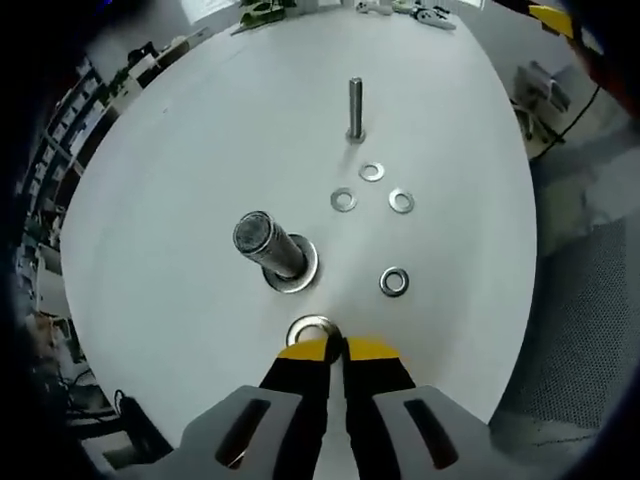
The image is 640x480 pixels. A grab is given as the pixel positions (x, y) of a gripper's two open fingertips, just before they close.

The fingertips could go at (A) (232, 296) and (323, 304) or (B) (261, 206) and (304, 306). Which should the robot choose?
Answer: B

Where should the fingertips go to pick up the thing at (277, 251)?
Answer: [[257, 287], [306, 223]]

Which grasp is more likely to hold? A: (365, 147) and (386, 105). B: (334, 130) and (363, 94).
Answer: B

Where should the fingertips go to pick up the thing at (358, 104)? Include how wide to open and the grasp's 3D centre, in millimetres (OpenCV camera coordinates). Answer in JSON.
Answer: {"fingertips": [[346, 124], [363, 99]], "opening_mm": 38, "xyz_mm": [16, -104, 141]}

